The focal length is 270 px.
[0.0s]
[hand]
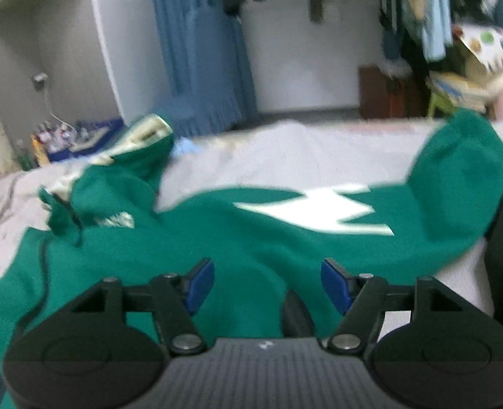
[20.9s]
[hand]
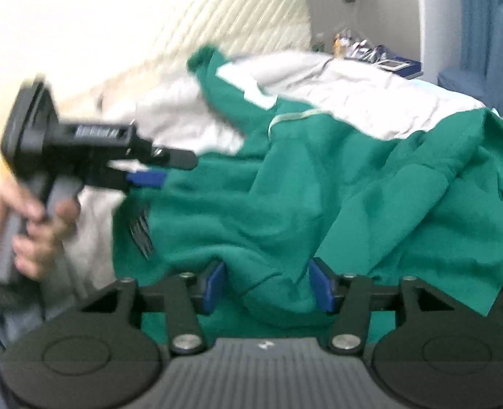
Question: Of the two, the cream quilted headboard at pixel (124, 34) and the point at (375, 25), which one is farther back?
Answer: point at (375, 25)

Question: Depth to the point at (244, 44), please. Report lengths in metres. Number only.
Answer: 1.07

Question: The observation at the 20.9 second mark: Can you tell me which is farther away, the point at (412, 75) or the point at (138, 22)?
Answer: point at (412, 75)

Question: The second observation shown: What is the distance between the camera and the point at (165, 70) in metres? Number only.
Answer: 0.94

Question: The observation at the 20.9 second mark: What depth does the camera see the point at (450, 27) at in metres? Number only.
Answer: 1.15

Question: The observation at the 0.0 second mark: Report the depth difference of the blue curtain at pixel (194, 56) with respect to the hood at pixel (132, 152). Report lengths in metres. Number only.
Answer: 0.76

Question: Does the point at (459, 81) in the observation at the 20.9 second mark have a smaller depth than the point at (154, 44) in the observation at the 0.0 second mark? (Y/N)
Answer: Y.

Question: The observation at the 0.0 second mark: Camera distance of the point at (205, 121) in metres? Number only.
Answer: 1.43

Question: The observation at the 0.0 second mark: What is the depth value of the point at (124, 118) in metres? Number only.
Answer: 1.30

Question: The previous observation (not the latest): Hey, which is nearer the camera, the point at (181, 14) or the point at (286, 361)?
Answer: point at (286, 361)

